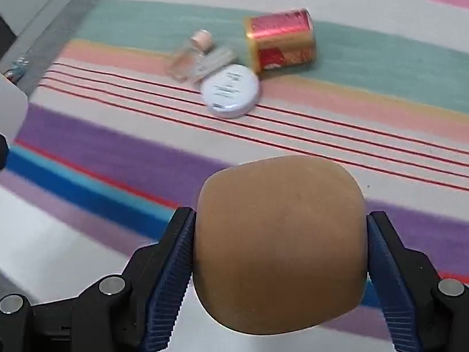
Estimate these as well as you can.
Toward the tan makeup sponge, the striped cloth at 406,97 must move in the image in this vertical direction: down.
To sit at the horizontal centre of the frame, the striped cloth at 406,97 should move left.
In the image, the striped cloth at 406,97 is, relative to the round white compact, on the right.
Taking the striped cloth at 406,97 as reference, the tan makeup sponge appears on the left side in the photo.
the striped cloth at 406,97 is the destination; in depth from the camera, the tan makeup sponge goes farther
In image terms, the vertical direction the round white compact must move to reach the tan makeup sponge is down.
